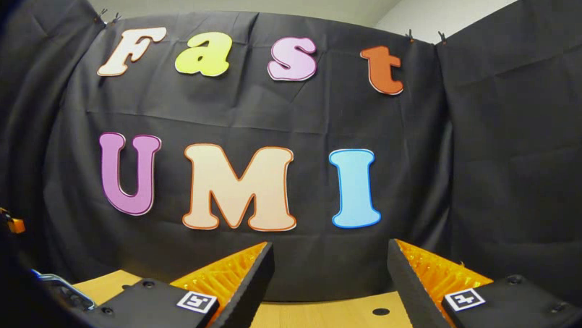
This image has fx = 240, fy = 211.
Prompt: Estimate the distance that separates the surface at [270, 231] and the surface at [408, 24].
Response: Looks like 200.6 cm.

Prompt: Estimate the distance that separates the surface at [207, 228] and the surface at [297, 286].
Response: Looks like 34.5 cm.

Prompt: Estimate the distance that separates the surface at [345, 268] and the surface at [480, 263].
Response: Looks like 55.8 cm.

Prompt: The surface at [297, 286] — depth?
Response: Around 65.6 cm.

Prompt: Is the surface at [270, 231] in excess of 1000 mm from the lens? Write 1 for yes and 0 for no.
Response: 0

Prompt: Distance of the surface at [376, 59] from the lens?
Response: Approximately 86.2 cm.

